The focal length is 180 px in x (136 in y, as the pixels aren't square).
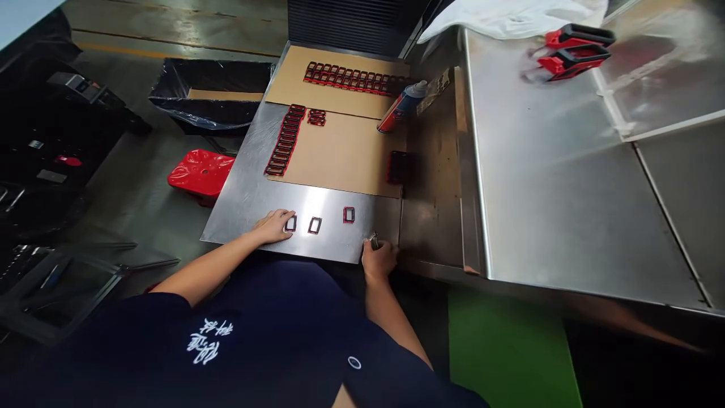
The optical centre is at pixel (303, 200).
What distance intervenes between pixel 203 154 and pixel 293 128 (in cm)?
59.8

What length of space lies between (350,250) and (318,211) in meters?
0.176

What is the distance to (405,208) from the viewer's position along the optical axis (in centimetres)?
57.6

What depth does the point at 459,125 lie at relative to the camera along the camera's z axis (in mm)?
200

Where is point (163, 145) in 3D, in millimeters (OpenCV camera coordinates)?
(-1189, -617, 1524)

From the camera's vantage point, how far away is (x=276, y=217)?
481 mm

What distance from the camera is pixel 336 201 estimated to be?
563 mm

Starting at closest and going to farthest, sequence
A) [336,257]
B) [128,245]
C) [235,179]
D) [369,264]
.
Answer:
[369,264] → [336,257] → [235,179] → [128,245]

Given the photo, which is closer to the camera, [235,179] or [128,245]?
[235,179]

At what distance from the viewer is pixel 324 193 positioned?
57.1 centimetres

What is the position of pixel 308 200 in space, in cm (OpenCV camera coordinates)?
(1.6, 0.0, 56.1)

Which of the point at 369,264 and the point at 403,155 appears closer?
the point at 369,264

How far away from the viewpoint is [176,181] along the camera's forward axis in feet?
3.033

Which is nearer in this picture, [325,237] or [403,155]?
[325,237]

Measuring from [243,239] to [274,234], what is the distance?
7.9 centimetres

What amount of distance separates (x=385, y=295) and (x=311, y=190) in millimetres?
391

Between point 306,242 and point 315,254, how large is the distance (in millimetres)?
51

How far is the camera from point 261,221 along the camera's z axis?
0.479 metres

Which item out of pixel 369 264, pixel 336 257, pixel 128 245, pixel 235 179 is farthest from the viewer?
pixel 128 245

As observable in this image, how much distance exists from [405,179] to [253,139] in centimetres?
55.1

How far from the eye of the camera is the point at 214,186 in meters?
0.922

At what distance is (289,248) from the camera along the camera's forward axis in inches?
19.98

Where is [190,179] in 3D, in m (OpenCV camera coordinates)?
(-0.582, -0.141, 0.930)
